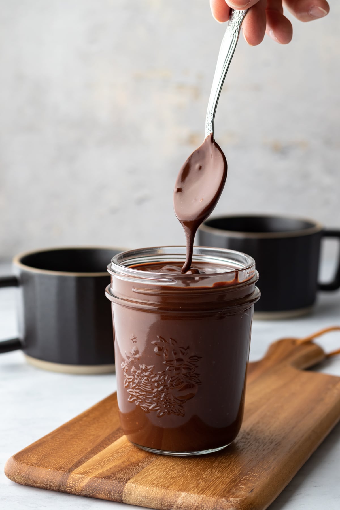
I'd like to know the width of the glass jar at (x=182, y=347).
Answer:
around 6.1 centimeters
I'm curious how long the glass jar at (x=182, y=347) is.
Answer:
around 9.5 centimeters
How big is the jar rim at (x=180, y=256) along its longest side?
Answer:
around 7.2 centimeters
